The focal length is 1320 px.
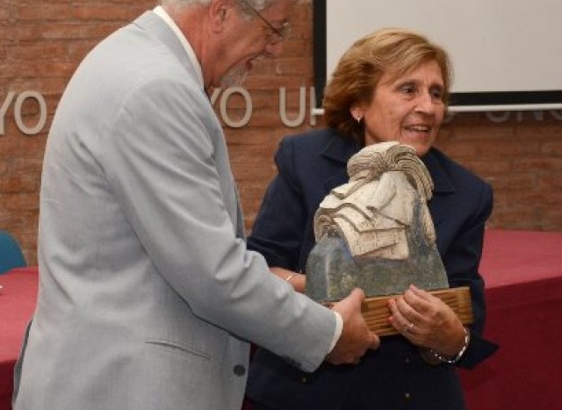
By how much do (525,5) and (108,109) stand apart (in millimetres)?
4967

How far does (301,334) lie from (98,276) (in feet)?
1.02

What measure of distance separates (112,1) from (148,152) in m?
4.17

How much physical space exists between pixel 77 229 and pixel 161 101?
220 millimetres

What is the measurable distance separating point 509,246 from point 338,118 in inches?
77.2

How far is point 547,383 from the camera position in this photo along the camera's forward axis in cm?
354

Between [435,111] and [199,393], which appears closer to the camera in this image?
[199,393]

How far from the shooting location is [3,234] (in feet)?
15.0

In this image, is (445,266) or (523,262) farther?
(523,262)

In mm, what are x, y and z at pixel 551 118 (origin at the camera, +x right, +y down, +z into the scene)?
(1379, -444, 6746)

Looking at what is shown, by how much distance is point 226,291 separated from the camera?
1.84 m

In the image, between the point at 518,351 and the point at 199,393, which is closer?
the point at 199,393

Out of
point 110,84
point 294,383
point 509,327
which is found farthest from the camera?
point 509,327

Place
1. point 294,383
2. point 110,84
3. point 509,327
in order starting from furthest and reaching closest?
point 509,327 > point 294,383 > point 110,84

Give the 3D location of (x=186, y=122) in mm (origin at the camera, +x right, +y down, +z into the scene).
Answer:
(-130, -114, 1813)

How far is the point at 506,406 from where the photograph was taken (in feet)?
11.2

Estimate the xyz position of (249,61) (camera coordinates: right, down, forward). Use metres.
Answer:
(-0.05, -0.22, 2.05)

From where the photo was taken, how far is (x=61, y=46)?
5.73 metres

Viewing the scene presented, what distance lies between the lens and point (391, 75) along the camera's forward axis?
2.36 m

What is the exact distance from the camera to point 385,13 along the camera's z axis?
6297mm

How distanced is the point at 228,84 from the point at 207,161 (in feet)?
0.77

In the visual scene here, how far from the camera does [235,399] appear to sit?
2000 millimetres

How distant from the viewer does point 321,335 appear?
1964mm
